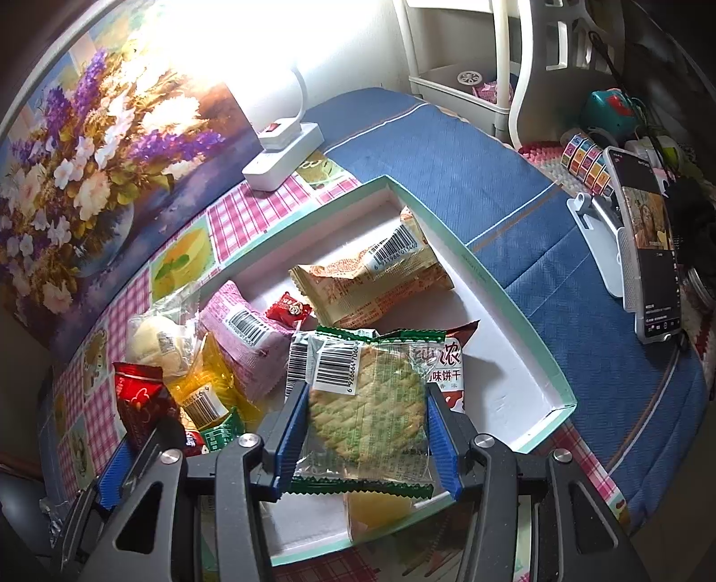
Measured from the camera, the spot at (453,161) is 25 cm away.
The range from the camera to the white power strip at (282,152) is 28 cm.
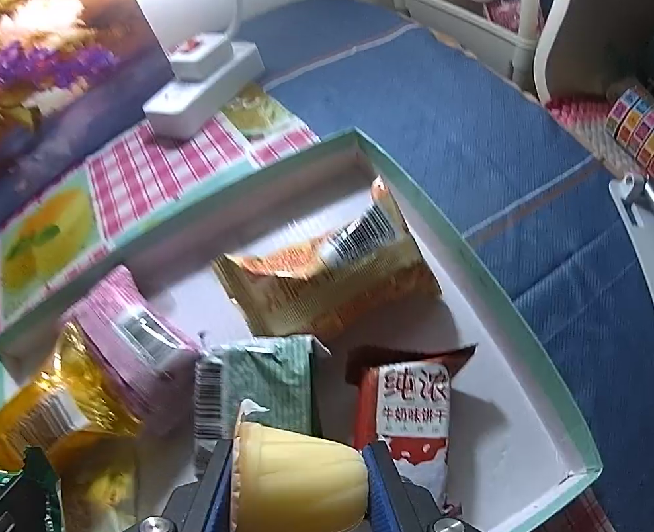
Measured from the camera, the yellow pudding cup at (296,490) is 9 cm away.
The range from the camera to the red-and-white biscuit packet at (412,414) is 16 cm.
